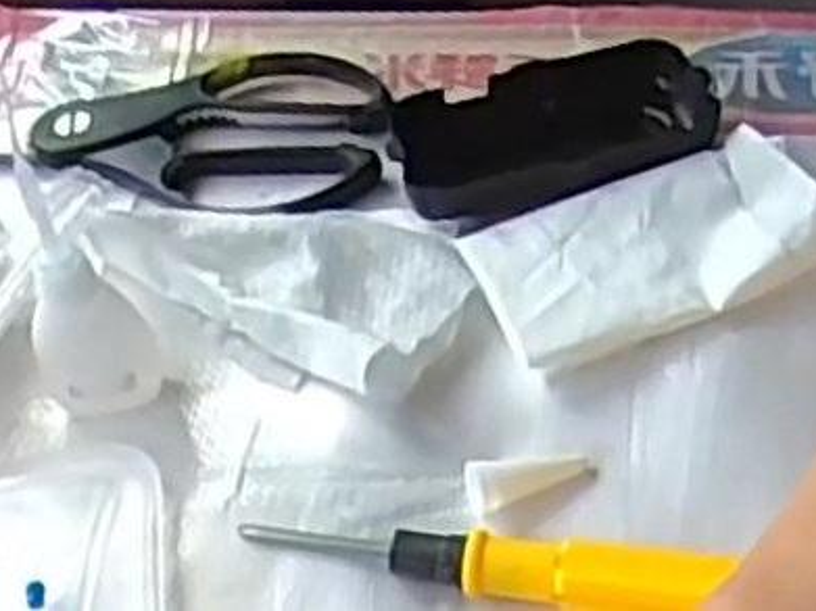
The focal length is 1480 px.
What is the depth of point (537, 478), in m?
0.413
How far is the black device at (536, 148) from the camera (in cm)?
51.4
